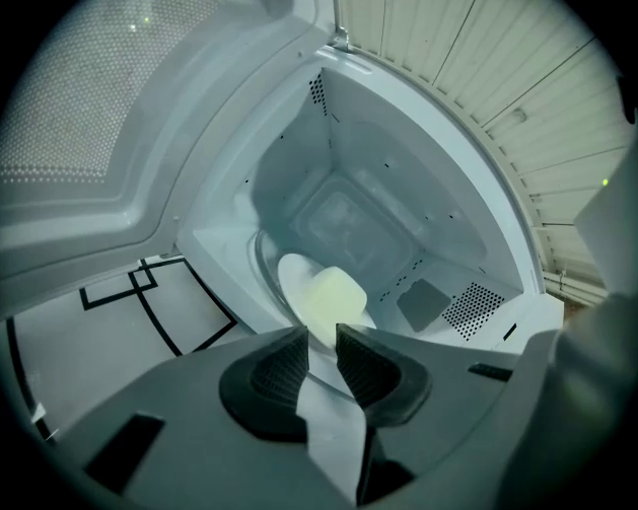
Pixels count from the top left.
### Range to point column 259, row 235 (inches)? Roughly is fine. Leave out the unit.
8

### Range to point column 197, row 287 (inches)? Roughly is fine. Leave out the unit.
5

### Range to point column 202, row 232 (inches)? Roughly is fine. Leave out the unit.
5

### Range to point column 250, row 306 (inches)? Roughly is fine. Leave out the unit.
5

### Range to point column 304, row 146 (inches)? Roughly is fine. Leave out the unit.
7

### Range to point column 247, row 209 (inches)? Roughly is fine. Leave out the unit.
7

